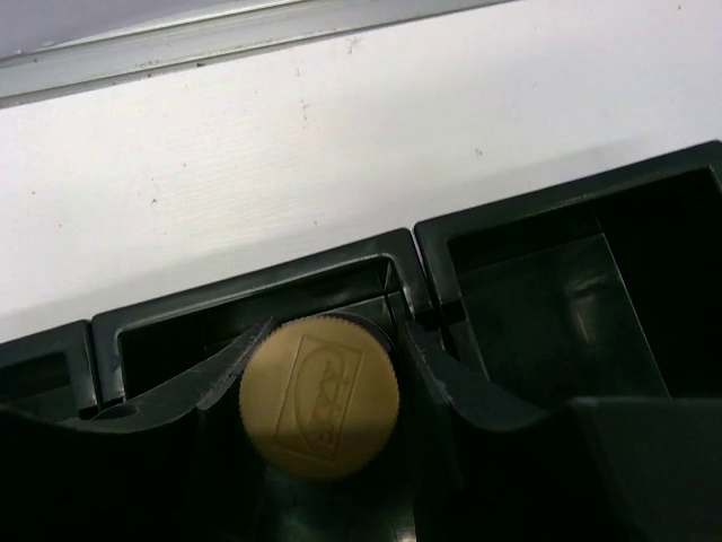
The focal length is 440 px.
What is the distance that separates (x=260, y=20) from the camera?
27.6cm

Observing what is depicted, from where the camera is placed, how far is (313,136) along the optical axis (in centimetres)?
25.4

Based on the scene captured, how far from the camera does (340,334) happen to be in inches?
3.09

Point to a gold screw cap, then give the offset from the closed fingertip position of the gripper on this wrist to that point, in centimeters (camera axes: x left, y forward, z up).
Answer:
(318, 398), offset (0.1, -7.2, -0.4)

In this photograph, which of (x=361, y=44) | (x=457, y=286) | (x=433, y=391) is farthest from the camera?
(x=361, y=44)

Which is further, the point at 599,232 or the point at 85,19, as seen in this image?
the point at 85,19

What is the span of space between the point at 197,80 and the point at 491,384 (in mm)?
257

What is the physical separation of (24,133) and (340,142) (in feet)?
0.633

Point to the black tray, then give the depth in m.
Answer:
(542, 226), 0.171 m

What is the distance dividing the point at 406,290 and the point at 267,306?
56 millimetres

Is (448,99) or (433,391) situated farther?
(448,99)

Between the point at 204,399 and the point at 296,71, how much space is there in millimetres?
233

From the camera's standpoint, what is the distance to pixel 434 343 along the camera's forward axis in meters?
0.118

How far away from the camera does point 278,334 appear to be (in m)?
0.079

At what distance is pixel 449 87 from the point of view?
0.256 m

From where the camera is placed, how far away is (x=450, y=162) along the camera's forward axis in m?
0.246

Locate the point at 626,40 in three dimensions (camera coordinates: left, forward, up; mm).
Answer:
(-158, 256, 139)

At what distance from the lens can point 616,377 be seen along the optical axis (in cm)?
21.7

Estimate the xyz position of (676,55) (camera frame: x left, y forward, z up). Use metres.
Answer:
(-0.185, 0.252, 0.128)
